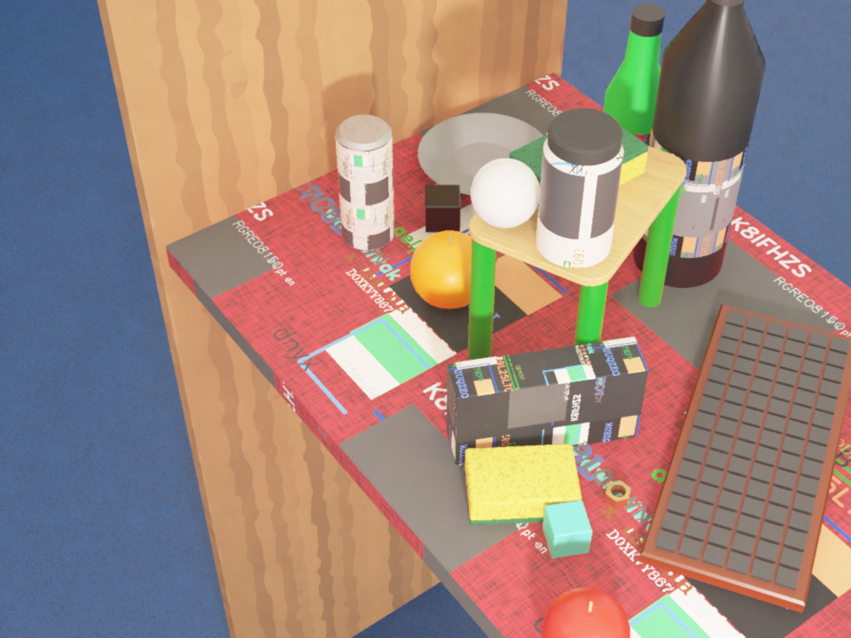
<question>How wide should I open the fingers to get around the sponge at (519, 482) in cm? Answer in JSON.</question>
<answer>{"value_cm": 6.3}</answer>
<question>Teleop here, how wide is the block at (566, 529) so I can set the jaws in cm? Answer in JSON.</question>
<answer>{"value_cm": 3.7}</answer>
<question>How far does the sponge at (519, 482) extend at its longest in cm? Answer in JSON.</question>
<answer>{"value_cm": 9.1}</answer>
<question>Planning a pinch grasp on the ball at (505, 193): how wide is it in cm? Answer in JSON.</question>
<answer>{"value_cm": 5.5}</answer>
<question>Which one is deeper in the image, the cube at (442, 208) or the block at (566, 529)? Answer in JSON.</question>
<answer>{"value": "cube"}</answer>
